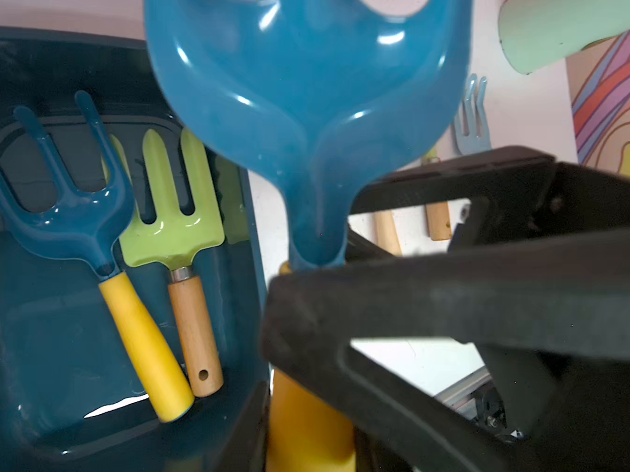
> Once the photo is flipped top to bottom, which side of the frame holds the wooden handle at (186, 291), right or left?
left
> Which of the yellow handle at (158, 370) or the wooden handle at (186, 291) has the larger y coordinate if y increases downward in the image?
the yellow handle
